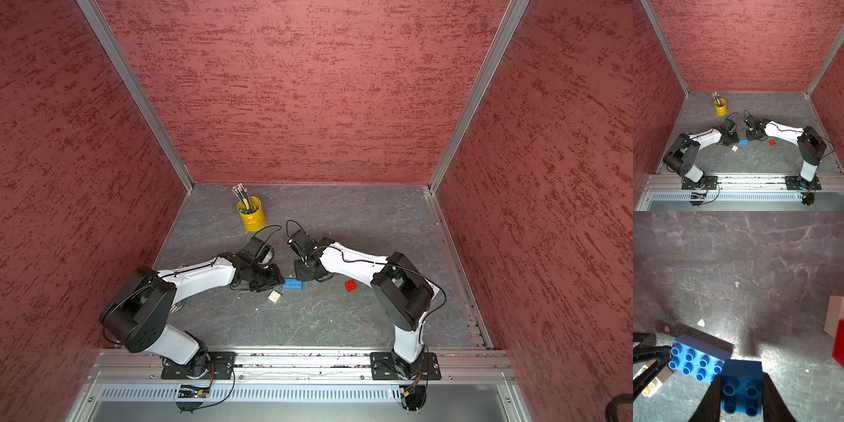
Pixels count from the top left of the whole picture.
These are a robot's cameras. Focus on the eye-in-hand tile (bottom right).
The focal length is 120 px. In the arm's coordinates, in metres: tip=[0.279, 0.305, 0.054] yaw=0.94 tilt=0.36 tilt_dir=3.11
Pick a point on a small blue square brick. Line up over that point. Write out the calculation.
Small blue square brick: pixel (741, 391)
Spot straight below the gripper: (739, 382)
Offset right in the picture ≈ 0.003 m
Offset up in the picture ≈ 0.000 m
Picture right, in the arm's axes = (cos(yaw), sin(yaw)) = (cos(0.94), sin(0.94)) = (0.590, 0.808)
Picture up, in the arm's axes = (-sin(yaw), cos(yaw)) = (-0.808, 0.590)
Move = offset right · picture right + offset up · picture up = 0.003 · (0.590, 0.808) + 0.000 · (-0.808, 0.590) = (0.002, 0.002) m
Goal = tip + move = (0.279, 0.305) + (0.002, 0.002) = (0.281, 0.307) m
Distance to move = √(0.002² + 0.002²) = 0.003 m
Lined up already (within 0.02 m)? 0.003 < 0.02, so yes
